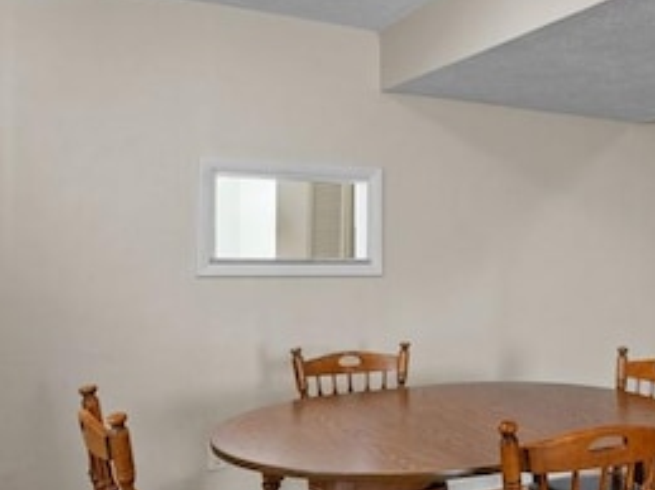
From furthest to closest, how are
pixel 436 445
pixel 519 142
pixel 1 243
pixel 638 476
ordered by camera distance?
pixel 519 142 → pixel 1 243 → pixel 436 445 → pixel 638 476

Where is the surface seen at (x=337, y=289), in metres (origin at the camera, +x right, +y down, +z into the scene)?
(0.07, 0.21, 3.67)

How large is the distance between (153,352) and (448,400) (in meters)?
1.32

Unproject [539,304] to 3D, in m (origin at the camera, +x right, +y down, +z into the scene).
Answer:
(1.16, 0.32, 4.08)

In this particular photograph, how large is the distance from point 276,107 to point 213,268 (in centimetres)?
77

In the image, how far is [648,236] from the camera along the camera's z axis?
4354 millimetres

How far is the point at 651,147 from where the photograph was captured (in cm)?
436

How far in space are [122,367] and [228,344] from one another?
417mm

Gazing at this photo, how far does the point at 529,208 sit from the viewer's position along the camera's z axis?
4.08m

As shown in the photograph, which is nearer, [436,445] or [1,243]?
[436,445]

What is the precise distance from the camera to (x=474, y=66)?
321 centimetres

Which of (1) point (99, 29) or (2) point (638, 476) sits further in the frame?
(1) point (99, 29)

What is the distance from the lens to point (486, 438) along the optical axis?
2.11 metres

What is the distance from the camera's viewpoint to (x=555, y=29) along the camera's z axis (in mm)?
2582

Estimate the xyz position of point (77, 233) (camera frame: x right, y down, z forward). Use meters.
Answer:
(-0.93, -0.04, 3.33)

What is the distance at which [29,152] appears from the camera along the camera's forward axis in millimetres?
3290

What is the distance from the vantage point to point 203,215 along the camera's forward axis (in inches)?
137

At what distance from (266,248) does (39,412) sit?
1074mm

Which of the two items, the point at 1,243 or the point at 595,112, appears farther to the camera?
the point at 595,112

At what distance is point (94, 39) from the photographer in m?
3.37

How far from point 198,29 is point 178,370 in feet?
4.70

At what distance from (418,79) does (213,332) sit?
142cm

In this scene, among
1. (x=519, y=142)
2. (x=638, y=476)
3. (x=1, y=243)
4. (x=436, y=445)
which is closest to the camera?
(x=638, y=476)
